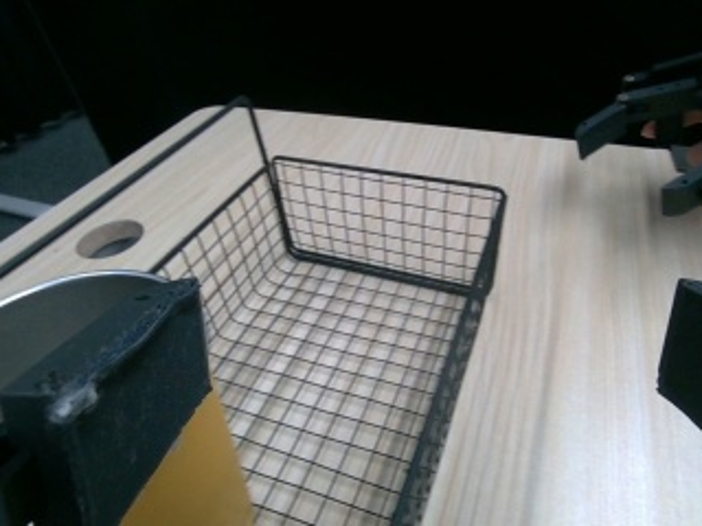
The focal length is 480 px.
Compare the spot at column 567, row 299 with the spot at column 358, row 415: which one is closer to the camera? the spot at column 358, row 415
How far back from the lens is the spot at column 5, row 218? 1.71 m
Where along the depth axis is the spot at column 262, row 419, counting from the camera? 0.25 m
